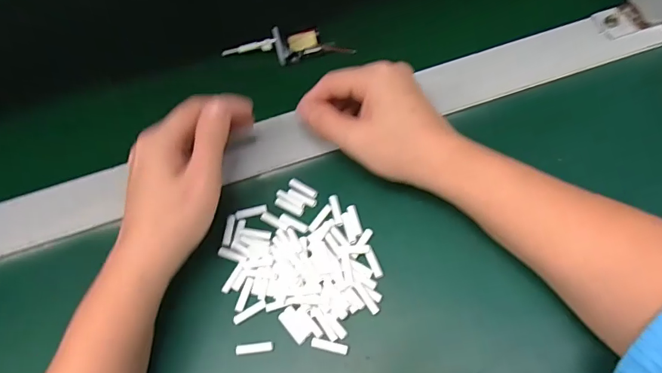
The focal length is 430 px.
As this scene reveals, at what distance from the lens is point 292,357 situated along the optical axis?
268mm

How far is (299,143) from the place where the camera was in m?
0.35

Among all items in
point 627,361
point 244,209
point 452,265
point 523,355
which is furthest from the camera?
point 244,209

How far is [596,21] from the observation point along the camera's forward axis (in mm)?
362

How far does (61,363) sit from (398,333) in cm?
19.0

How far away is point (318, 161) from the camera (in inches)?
13.00

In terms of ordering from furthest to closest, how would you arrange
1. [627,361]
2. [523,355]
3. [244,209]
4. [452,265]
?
[244,209]
[452,265]
[523,355]
[627,361]

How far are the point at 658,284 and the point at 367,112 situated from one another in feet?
0.60

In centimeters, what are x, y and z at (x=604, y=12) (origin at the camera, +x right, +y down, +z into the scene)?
(22.8, -14.5, 36.1)

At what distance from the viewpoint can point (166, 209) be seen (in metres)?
0.25

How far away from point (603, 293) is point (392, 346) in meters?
0.12

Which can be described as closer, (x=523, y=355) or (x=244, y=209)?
(x=523, y=355)

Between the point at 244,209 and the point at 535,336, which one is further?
the point at 244,209

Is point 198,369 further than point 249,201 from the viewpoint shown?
No

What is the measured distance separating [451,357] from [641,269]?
0.374 feet

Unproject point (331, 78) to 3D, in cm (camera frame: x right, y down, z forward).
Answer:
(0.0, -7.6, 30.5)

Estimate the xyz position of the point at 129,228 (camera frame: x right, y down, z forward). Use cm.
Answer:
(-12.0, 2.5, 25.7)

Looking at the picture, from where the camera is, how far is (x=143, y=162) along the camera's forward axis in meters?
0.26

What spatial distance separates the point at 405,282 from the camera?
284 millimetres

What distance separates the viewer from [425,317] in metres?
0.28

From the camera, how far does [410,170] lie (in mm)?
281

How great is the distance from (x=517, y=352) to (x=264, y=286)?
16.3 centimetres

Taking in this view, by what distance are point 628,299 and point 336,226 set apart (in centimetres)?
17.3
